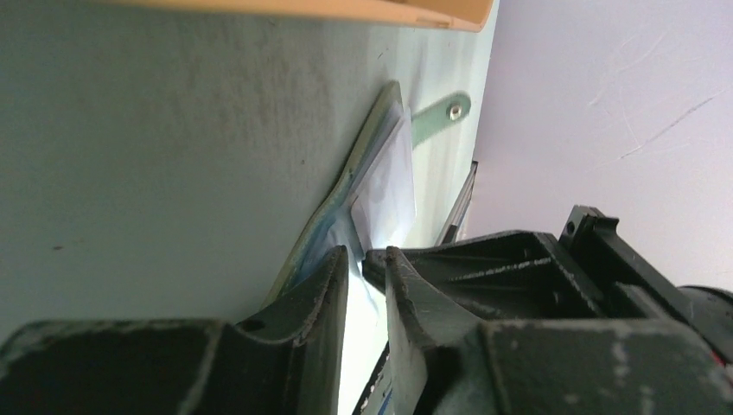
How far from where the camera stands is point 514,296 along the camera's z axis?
0.15 m

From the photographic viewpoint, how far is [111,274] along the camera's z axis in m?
0.07

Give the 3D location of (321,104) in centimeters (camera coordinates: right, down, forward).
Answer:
(-1.5, -3.5, 12.3)

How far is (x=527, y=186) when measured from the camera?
2.247ft

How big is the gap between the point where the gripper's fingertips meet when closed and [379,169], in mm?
40

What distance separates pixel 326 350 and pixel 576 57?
2.099 feet

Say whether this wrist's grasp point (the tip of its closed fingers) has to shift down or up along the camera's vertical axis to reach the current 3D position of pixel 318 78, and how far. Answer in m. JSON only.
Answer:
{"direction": "up", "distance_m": 0.059}

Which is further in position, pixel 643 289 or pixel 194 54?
pixel 643 289

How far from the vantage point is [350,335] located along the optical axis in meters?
0.21

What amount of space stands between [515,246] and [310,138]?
0.11 m

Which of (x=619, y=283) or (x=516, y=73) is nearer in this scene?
(x=619, y=283)

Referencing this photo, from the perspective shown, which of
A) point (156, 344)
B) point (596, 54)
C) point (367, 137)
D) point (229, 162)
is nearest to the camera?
point (156, 344)

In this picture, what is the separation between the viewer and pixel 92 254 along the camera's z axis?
6.3 cm

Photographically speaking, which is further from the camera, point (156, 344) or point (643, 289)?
point (643, 289)

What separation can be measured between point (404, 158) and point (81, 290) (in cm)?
15.5

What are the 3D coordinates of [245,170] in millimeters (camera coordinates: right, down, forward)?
(-31, -10, 95)

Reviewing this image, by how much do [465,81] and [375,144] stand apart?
0.874 feet

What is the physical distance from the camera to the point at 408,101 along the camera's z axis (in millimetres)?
213

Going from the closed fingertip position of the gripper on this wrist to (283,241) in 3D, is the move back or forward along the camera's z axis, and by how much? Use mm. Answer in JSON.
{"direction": "back", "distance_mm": 30}

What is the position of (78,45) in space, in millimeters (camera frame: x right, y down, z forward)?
(-43, -24, 54)

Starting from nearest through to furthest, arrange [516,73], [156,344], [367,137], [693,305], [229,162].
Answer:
[156,344]
[229,162]
[693,305]
[367,137]
[516,73]

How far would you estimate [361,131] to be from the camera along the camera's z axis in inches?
6.25

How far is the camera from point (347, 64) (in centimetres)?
13.3

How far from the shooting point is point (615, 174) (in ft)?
2.03

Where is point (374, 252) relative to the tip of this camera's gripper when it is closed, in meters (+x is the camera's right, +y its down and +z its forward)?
(0.004, 0.003, 0.024)

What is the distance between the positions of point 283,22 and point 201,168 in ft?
0.15
